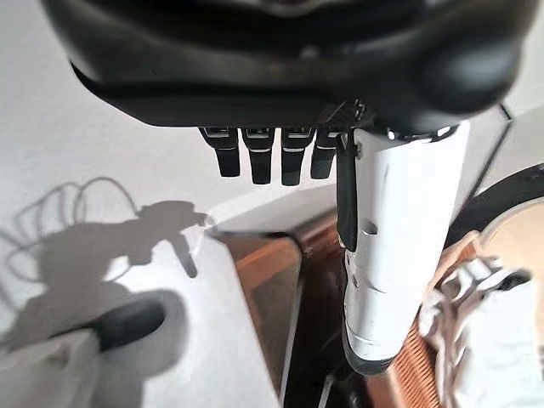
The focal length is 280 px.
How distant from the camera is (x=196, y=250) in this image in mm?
581

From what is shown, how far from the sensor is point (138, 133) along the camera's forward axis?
591 millimetres

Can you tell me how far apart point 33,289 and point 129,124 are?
34.7 cm

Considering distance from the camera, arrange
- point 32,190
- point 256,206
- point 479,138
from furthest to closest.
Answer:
1. point 479,138
2. point 256,206
3. point 32,190

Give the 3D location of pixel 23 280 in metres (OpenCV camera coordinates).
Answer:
(-0.419, 0.131, 0.451)

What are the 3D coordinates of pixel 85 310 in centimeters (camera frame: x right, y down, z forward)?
(-33.2, 19.0, 47.4)

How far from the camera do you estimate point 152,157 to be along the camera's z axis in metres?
0.592

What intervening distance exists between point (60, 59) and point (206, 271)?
1.739ft

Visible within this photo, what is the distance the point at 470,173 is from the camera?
1145mm

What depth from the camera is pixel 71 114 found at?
545mm

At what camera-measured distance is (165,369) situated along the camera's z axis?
50.1 centimetres

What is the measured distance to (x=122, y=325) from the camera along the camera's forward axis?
1.608ft

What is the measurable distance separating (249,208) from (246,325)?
0.843 feet

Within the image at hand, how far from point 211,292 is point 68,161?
373mm

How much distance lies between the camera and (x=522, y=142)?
1295 millimetres

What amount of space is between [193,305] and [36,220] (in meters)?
0.314

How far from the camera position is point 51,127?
0.524 meters

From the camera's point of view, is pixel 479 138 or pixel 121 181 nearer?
pixel 121 181

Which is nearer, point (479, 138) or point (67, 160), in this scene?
point (67, 160)

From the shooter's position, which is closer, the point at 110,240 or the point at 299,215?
the point at 110,240

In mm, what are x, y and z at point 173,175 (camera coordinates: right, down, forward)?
(-230, -54, 602)

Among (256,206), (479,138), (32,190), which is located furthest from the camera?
(479,138)

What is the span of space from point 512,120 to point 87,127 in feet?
6.038
